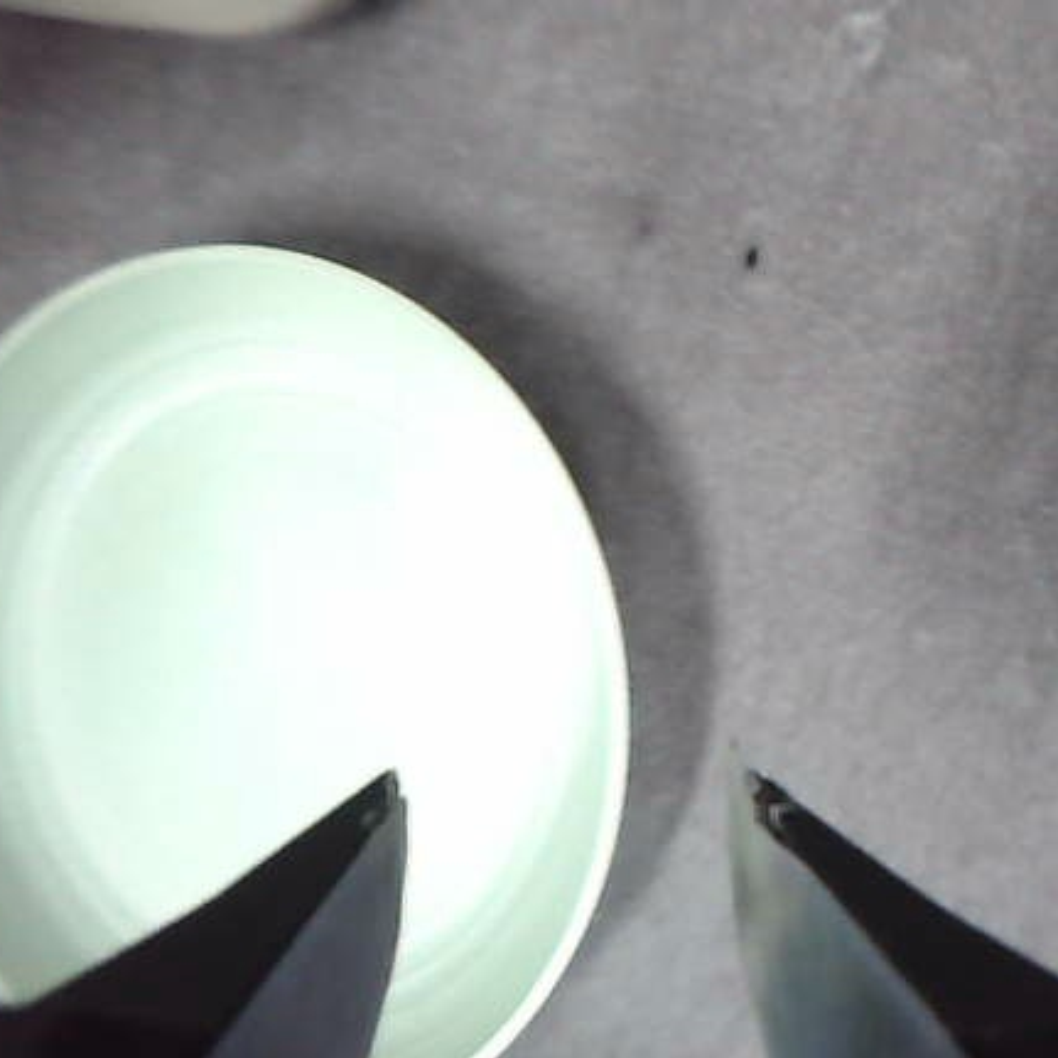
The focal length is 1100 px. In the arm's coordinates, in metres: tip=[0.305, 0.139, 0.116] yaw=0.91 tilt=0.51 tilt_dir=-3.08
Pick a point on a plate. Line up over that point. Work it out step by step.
Plate: at (236, 639)
Going straight down, the gripper lands at: (745, 711)
Gap right in the picture ≈ -0.127 m
Gap up in the picture ≈ 0.012 m
Picture right, in the arm's axes = (cos(yaw), sin(yaw)) = (cos(0.91), sin(0.91)) = (0.614, 0.790)
Picture up, in the arm's axes = (-sin(yaw), cos(yaw)) = (-0.790, 0.614)
Move = gap right × picture right + gap up × picture up = -0.127 × (0.614, 0.790) + 0.012 × (-0.790, 0.614) = (-0.087, -0.093) m
New position = tip + move = (0.305, 0.139) + (-0.087, -0.093) = (0.218, 0.046) m
Distance to move = √((-0.087)² + (-0.093)²) = 0.127 m
Lined up before the move (within 0.02 m)? 0.127 ≥ 0.02, so no
